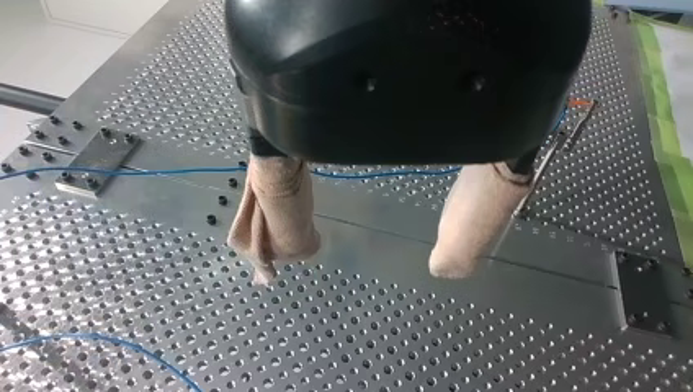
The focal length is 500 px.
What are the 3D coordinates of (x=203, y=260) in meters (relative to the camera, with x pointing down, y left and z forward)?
(0.050, 0.151, 0.506)

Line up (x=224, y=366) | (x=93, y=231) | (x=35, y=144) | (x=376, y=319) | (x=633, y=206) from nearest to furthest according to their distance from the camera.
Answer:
(x=224, y=366) < (x=376, y=319) < (x=93, y=231) < (x=35, y=144) < (x=633, y=206)

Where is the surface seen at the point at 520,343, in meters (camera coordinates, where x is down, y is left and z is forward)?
(0.129, -0.163, 0.484)

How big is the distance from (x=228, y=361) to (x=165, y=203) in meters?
0.204

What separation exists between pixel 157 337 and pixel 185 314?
0.100 feet

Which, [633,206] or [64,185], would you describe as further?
[633,206]

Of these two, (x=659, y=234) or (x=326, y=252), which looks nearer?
(x=326, y=252)

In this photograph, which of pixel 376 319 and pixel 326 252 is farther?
pixel 326 252

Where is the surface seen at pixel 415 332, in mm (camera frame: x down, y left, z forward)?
(117, -61, 478)

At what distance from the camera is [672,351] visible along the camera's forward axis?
49.4cm

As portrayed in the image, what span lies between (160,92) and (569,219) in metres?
0.554

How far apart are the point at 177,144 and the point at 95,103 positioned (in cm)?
13.4

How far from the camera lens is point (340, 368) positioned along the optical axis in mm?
446

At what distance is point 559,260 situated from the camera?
55.6cm

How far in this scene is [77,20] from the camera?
6.429 feet

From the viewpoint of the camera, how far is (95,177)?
1.828 feet

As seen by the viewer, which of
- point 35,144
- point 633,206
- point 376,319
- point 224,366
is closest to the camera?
point 224,366

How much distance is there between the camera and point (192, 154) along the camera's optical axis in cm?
60.5

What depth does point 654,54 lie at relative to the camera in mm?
892

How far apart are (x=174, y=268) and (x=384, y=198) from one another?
0.812 ft

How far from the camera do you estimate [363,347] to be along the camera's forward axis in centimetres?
46.2

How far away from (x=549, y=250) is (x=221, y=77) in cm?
49.8

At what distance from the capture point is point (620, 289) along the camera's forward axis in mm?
535
